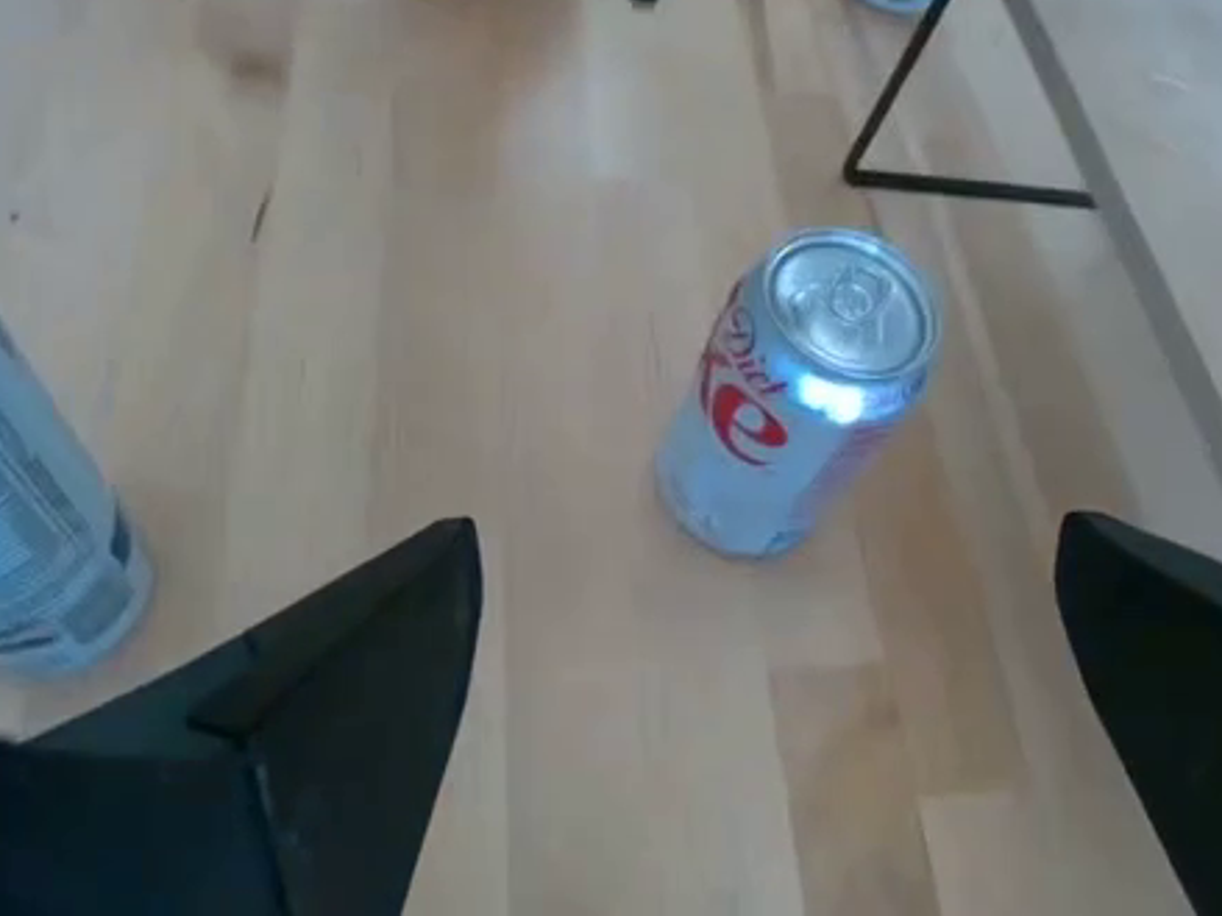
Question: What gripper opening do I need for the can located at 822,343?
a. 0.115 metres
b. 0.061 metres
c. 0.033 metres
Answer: b

